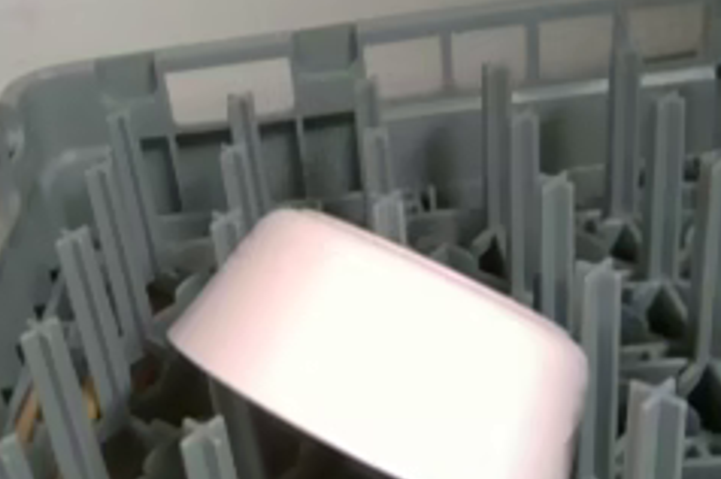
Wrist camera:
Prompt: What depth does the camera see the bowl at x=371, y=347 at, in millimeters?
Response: Roughly 240 millimeters.

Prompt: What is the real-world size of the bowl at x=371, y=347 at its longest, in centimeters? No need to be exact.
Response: Around 10 centimeters long.

